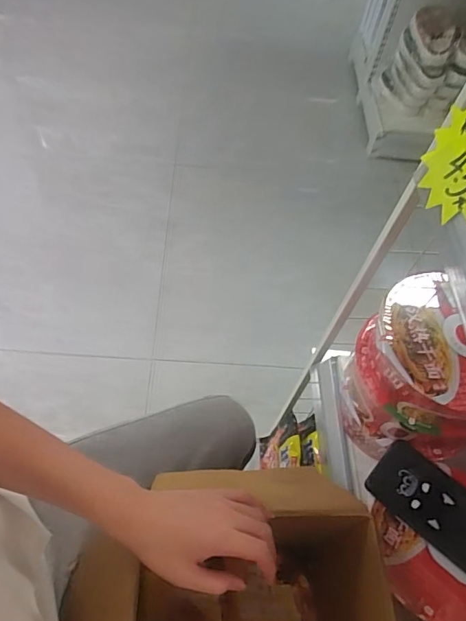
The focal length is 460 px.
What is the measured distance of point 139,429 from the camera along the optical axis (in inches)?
21.66

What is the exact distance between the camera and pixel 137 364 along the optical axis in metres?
1.21

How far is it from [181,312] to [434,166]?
999mm

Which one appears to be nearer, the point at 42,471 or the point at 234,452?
the point at 42,471

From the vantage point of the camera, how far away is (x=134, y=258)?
145.7 centimetres

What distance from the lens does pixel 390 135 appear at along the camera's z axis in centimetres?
175.2

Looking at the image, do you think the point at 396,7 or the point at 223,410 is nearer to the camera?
the point at 223,410

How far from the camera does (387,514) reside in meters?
0.49

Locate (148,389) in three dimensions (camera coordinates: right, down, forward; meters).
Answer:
(-0.223, 0.207, 1.165)

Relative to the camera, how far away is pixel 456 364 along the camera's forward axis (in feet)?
1.50

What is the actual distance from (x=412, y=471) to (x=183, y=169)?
148.3 centimetres

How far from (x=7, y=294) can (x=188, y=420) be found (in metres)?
1.02

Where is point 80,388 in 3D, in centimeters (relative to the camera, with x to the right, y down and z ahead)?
(-39.5, 20.3, 114.1)

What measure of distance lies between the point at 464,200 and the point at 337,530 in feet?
1.15

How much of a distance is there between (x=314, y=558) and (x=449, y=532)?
0.559ft

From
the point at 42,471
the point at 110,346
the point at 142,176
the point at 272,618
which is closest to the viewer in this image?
the point at 42,471

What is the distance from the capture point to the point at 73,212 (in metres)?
1.61

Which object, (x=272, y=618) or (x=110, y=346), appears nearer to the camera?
(x=272, y=618)

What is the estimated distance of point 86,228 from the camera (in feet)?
5.11

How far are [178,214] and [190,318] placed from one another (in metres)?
0.43

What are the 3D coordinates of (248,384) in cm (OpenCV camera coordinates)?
(3.8, 19.9, 120.2)

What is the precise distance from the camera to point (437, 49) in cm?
154.8

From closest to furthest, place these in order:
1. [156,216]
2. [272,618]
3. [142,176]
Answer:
[272,618]
[156,216]
[142,176]
